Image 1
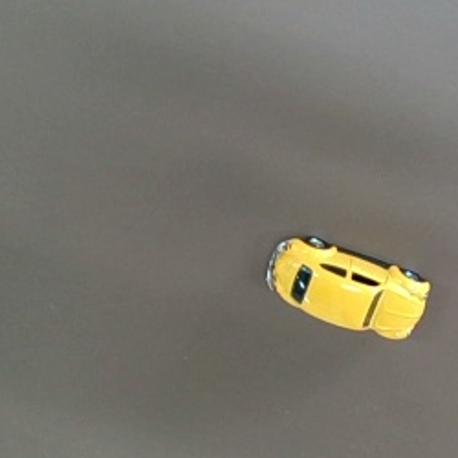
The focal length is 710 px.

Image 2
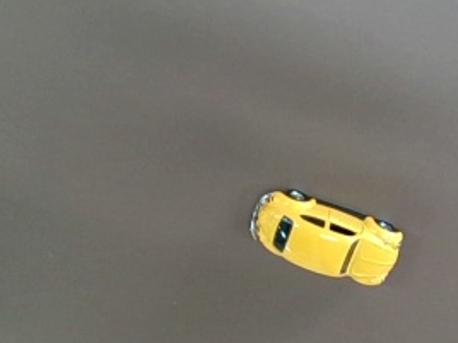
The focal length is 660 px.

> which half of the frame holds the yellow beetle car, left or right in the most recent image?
Right
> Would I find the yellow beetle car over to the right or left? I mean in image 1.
Right
